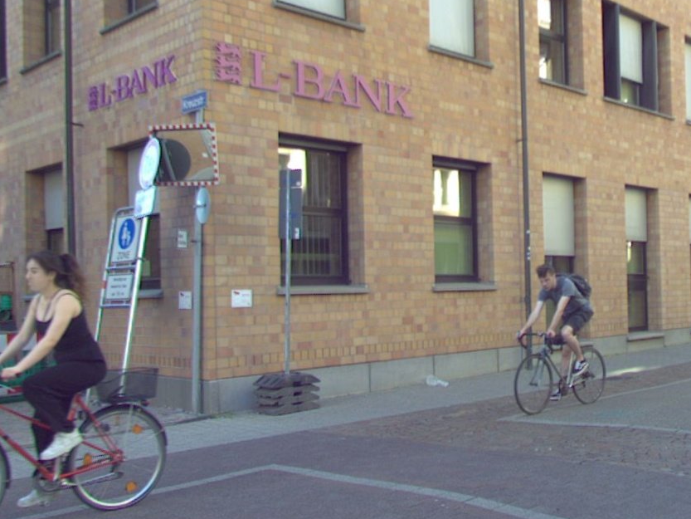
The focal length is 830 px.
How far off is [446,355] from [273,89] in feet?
16.1

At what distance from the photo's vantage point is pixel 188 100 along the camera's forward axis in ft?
34.2

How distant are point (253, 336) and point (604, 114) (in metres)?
9.56

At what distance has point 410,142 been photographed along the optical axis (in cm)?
1279

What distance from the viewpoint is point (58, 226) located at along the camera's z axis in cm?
1434

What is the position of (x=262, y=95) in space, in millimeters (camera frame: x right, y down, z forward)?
(-1054, -2070, 11001)

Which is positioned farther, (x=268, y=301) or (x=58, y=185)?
(x=58, y=185)

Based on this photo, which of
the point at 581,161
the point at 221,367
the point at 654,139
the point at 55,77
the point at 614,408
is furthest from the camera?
the point at 654,139

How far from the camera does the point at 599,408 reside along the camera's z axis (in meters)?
9.45

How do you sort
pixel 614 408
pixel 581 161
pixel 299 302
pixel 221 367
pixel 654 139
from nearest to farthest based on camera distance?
pixel 614 408 < pixel 221 367 < pixel 299 302 < pixel 581 161 < pixel 654 139

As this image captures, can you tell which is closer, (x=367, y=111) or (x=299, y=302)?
(x=299, y=302)

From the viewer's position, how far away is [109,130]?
40.3ft

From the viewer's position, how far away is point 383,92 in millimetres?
12458

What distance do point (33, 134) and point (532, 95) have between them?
8601mm

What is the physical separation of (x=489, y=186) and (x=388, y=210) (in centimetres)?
253

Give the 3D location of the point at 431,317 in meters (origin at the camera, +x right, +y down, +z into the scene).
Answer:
(1.38, 0.89, 12.95)

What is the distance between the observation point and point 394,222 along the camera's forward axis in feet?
41.1

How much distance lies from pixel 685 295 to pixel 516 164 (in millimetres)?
6865

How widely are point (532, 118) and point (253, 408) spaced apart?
25.0 ft

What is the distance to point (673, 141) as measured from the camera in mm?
18562

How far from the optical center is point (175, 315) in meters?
10.8

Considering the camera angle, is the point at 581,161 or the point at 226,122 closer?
the point at 226,122

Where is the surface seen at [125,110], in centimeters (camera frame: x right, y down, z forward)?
(-301, -202, 1194)
